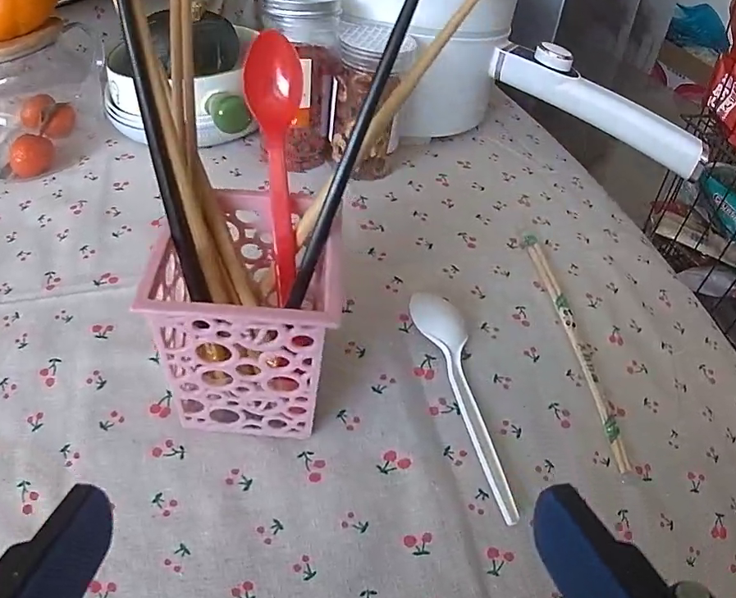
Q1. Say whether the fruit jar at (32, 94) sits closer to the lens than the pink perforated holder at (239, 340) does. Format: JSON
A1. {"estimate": false}

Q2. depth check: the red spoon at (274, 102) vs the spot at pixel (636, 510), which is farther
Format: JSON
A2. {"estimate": "spot at pixel (636, 510)"}

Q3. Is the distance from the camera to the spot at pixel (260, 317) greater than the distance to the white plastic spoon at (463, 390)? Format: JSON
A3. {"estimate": false}

